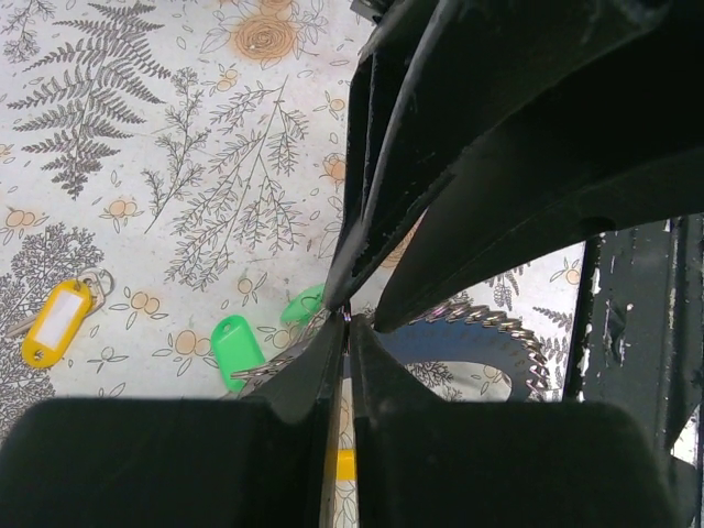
Which direction, right or left, gets the green-tagged key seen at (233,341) over to the yellow tag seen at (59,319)?
=> left
Suppose the gripper extends 8 cm forward. Do the fingertips end up beyond the point level with the yellow tag? (Y/N)
=> Y
Does forward motion of 7 cm put the gripper's fingertips on the far side of the point level with the green-tagged key? (Y/N)
=> Y
